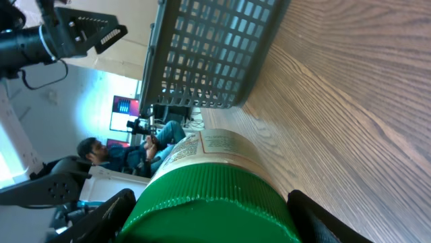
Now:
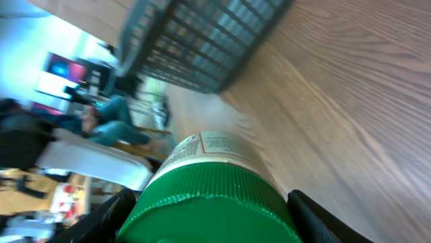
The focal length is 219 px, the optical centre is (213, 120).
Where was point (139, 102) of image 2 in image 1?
[192, 122]
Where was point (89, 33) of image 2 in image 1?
[125, 76]
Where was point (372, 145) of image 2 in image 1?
[394, 138]
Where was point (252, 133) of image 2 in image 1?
[272, 141]
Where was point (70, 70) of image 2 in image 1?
[129, 106]
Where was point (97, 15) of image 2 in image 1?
[127, 59]
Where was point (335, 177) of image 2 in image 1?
[357, 181]
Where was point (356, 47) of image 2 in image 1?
[359, 26]
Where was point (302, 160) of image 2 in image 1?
[322, 165]
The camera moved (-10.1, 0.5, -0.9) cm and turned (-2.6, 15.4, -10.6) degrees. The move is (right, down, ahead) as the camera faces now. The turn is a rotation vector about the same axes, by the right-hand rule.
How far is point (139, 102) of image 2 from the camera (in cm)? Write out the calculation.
Match in image 1: (192, 122)
Lens distortion: small
Without the rotation = (192, 122) rotated by (2.6, -15.4, 10.6) degrees = (131, 102)
Shift in x = 131 - 139 = -8 px, too small to triangulate
Depth by eye ≈ 296.7 cm
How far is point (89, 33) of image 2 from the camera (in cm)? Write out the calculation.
Match in image 1: (125, 76)
Lens distortion: small
Without the rotation = (125, 76) rotated by (2.6, -15.4, 10.6) degrees = (58, 33)
Shift in x = 58 - 89 = -31 px
Pixels from centre = 58 - 213 = -155 px
Depth = (focal length × move right - pixels from centre × move ahead) / shift = (219 × (-10.1) - (-155) × (-0.9)) / (-31) = (-2211.9 - 139.5) / (-31) = -2351.4 / (-31) = 75.9 cm
